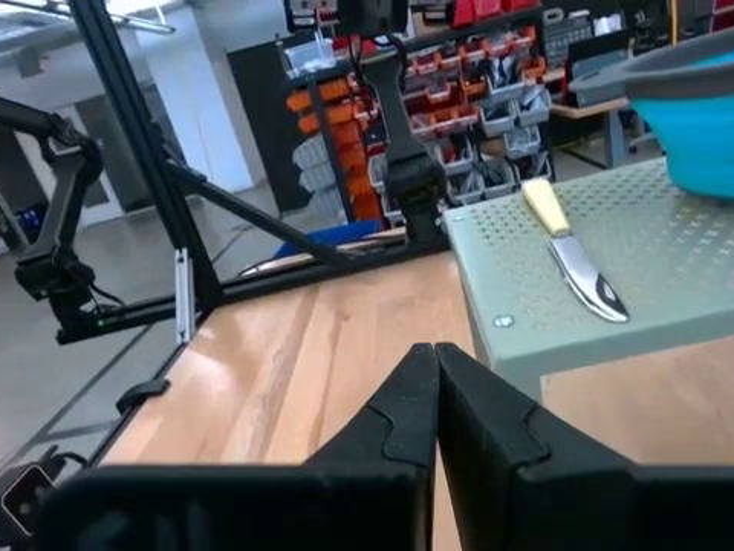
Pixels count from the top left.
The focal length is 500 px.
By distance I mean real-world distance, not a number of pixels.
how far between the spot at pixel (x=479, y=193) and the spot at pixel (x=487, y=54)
2.0ft.
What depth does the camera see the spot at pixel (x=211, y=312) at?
2.6ft.
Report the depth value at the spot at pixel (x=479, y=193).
7.8ft.
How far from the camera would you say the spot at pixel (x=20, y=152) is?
15.0ft.
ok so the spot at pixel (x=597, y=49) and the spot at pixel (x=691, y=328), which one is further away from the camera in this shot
The spot at pixel (x=597, y=49).
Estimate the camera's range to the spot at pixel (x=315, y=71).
8.8ft.
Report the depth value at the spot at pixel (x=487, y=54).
7.2ft.
